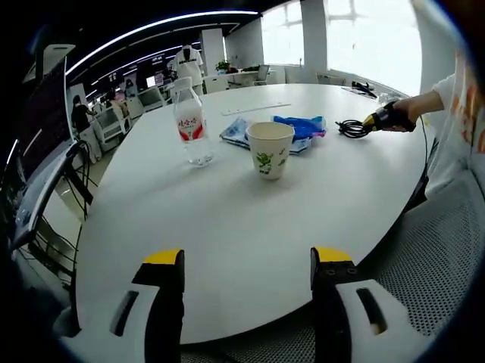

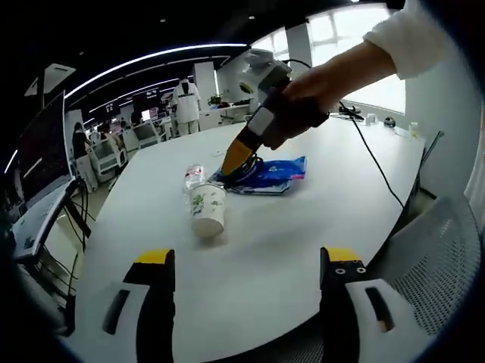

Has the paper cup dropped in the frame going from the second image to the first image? No
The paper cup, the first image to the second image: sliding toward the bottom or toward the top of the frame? Toward the bottom
